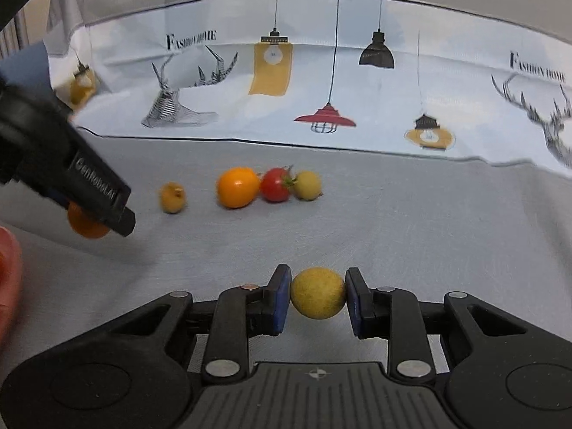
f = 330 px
If objects were handed over in order from the top of the image to the bottom, which of the yellow ball-like fruit located at x=318, y=292 or the orange located at x=239, y=184 would be handed over first?
the orange
If each object's y is its pixel distance from the top edge of the image, which is nearer zero, the orange located at x=239, y=184 or the yellow ball-like fruit located at x=318, y=292?
the orange
Suppose the yellow ball-like fruit located at x=318, y=292 were placed in the orange located at x=239, y=184's spot. Would it appear larger in the camera image than it does now?
no
